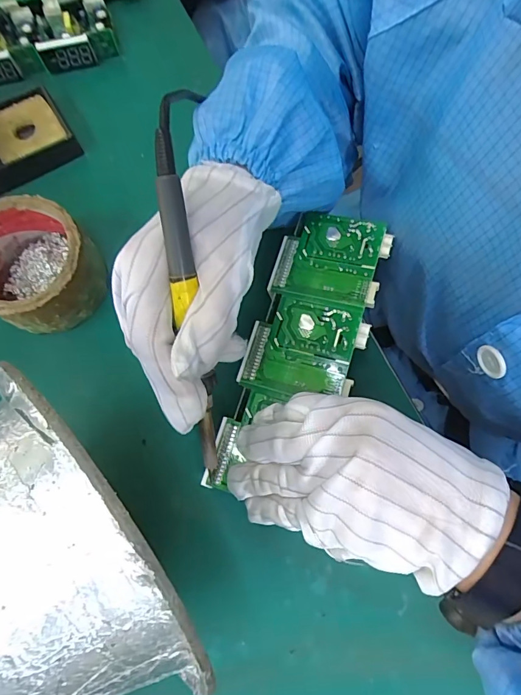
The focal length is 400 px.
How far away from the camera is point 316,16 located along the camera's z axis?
267mm

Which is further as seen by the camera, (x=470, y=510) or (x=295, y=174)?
(x=295, y=174)

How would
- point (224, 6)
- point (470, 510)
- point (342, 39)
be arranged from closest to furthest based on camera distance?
1. point (470, 510)
2. point (342, 39)
3. point (224, 6)

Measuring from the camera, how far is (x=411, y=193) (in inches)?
10.45

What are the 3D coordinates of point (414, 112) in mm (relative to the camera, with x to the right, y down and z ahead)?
(96, -147, 252)

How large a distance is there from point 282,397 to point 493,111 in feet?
0.63

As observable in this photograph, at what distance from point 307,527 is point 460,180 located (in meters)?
0.20

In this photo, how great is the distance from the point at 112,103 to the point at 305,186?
22.6cm

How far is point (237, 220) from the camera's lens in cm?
21.1

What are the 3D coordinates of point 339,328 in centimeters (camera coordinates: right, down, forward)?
(5.3, -1.3, 26.9)

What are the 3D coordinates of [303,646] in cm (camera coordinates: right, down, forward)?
(2.6, 18.3, 24.7)

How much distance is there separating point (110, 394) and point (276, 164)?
0.19 m

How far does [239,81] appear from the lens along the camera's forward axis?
0.744ft

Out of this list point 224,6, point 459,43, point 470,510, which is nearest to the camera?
point 470,510

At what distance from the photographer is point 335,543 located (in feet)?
0.63

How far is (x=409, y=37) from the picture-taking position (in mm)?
220

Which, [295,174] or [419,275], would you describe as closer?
[295,174]

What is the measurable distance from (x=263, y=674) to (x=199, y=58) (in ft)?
1.65

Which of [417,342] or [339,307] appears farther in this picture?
[417,342]

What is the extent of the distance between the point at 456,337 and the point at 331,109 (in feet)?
0.57

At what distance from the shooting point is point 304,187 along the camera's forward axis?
0.836 feet

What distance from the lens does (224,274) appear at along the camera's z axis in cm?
20.1

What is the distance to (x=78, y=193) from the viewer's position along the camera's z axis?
0.34 metres
